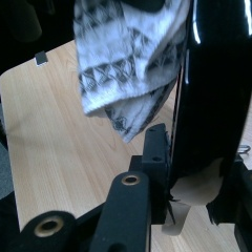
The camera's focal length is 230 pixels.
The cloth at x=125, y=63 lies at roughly 14.0 centimetres from the camera.
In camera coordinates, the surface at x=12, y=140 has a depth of 35.3 centimetres.
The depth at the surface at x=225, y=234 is 18.6 centimetres.
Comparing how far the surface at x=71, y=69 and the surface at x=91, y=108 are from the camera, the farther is the surface at x=71, y=69.
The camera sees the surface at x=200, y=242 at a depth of 18.9 centimetres.
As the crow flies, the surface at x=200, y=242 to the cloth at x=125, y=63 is 16.0 centimetres.
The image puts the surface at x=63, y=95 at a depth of 38.6 centimetres.
